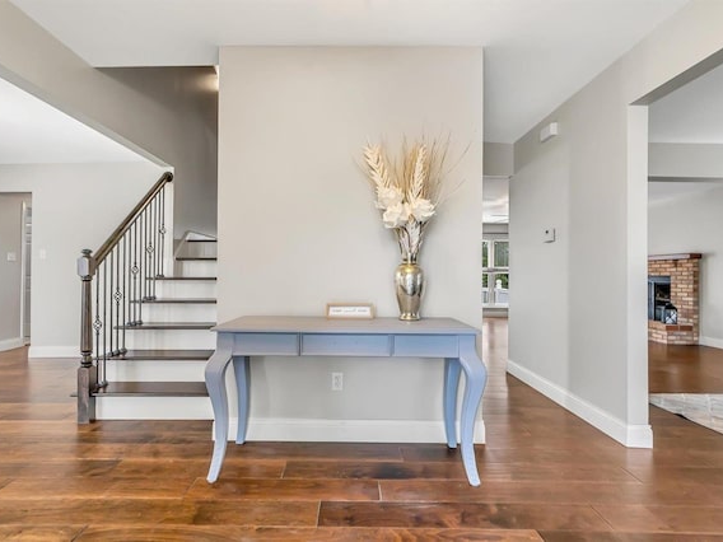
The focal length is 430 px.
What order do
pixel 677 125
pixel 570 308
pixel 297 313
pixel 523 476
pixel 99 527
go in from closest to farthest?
1. pixel 99 527
2. pixel 523 476
3. pixel 297 313
4. pixel 570 308
5. pixel 677 125

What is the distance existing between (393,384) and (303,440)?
0.66 metres

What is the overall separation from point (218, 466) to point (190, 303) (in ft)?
6.34

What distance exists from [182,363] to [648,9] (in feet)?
12.0

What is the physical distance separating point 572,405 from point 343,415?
1864mm

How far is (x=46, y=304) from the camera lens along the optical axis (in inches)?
205

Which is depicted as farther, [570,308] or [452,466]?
[570,308]

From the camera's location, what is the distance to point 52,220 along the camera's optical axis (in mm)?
5230

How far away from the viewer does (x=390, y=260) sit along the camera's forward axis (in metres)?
2.71

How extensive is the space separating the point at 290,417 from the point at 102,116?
8.71 ft

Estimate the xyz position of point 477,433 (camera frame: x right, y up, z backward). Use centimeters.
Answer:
(71, -100, -268)

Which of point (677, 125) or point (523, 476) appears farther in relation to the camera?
point (677, 125)

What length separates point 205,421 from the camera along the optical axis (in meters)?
2.96

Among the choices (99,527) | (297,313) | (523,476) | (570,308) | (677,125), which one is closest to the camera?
(99,527)

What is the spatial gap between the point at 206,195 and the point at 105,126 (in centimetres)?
235

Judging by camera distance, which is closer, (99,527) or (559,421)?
(99,527)

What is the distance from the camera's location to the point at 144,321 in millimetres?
3827

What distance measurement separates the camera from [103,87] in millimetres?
3204

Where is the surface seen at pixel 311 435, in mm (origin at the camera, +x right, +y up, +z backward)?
(-314, -1022, -2665)

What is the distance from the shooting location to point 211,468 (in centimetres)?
213

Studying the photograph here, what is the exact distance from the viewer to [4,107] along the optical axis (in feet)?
11.8

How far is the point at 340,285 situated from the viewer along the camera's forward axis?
2714 mm

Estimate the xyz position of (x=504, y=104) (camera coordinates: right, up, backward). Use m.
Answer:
(1.17, 1.36, -3.58)
